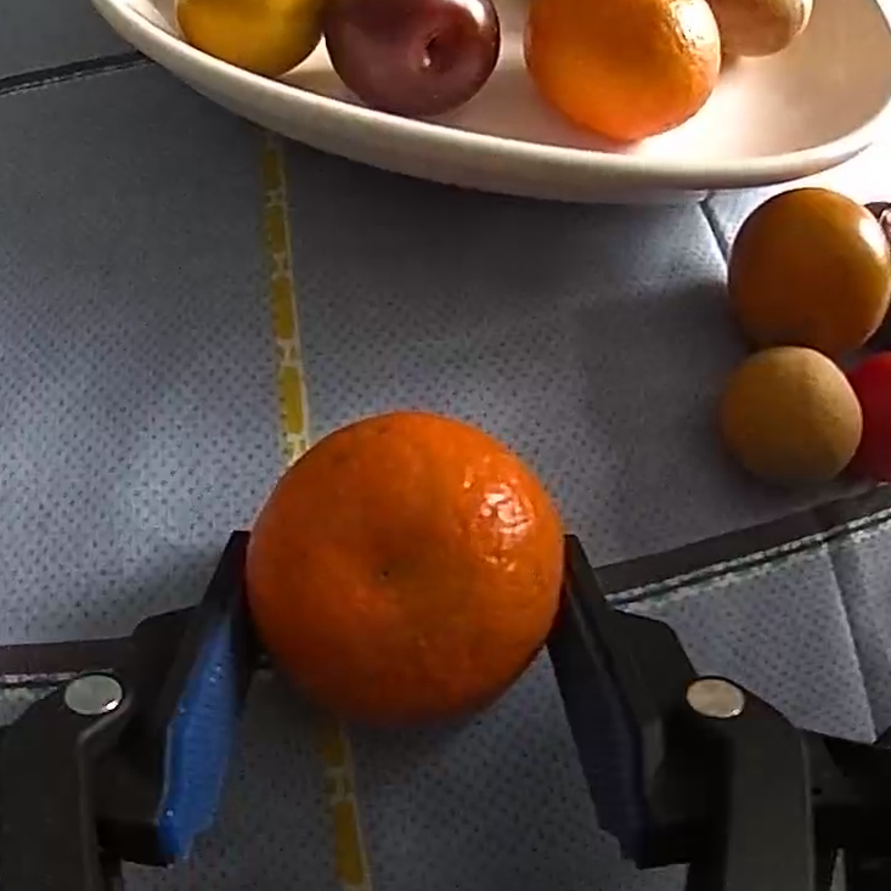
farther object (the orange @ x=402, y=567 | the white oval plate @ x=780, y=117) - The white oval plate
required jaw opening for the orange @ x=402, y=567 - 5 cm
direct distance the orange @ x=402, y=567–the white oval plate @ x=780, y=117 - 17 cm
